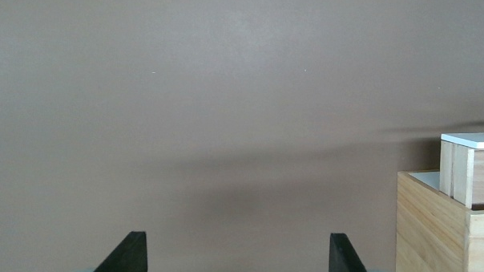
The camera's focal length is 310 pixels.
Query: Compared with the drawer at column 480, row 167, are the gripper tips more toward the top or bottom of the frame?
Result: The gripper tips are closer to the bottom edge than the drawer at column 480, row 167.
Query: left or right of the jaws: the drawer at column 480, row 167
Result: Hmm, right.
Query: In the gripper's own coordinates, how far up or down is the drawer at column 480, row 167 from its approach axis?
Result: Move 0.023 m down.
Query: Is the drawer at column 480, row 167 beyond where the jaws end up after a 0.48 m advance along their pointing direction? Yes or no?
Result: no
